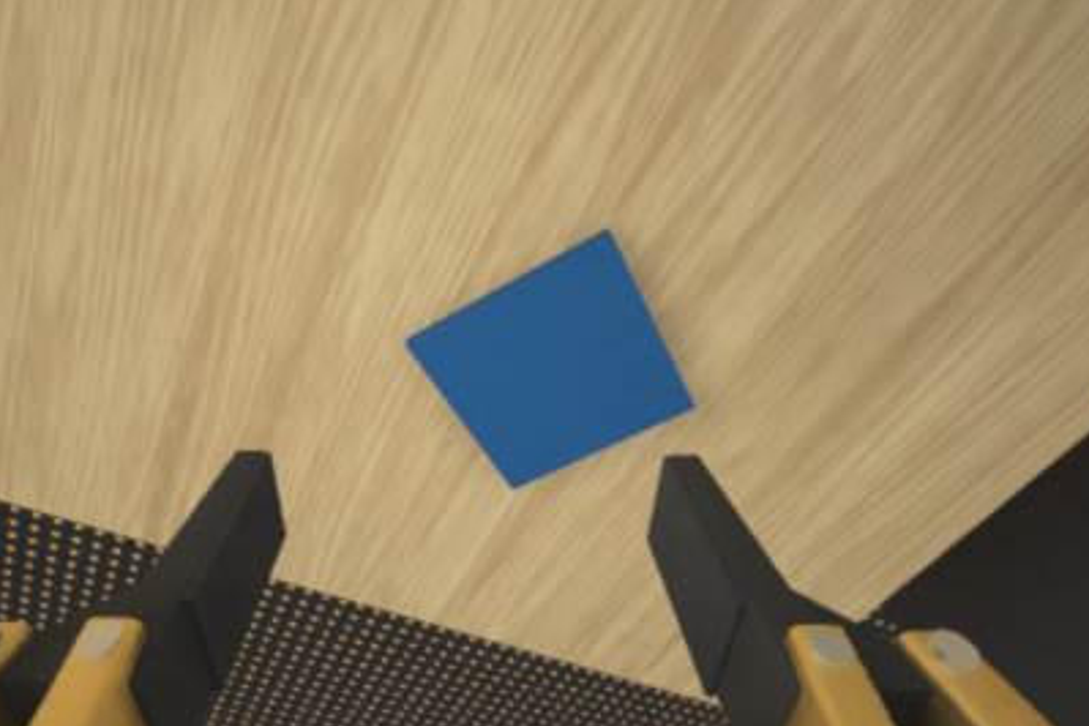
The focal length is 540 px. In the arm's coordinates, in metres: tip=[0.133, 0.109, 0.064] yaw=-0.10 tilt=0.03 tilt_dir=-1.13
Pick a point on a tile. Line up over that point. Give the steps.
Tile: pixel (555, 364)
Where the gripper would land: (464, 282)
Gap right in the image ≈ 0.036 m
Gap up in the image ≈ -0.033 m
Image right, in the arm's axes = (cos(yaw), sin(yaw)) = (cos(-0.10), sin(-0.10)) = (0.995, -0.100)
Image up, in the arm's axes = (-sin(yaw), cos(yaw)) = (0.100, 0.995)
Move = gap right × image right + gap up × image up = 0.036 × (0.995, -0.100) + (-0.033) × (0.100, 0.995) = (0.033, -0.036) m
Goal = tip + move = (0.133, 0.109) + (0.033, -0.036) = (0.166, 0.073) m
Distance to move = √(0.033² + (-0.036)²) = 0.049 m
Lined up before moving (within 0.02 m)? 0.049 ≥ 0.02, so no
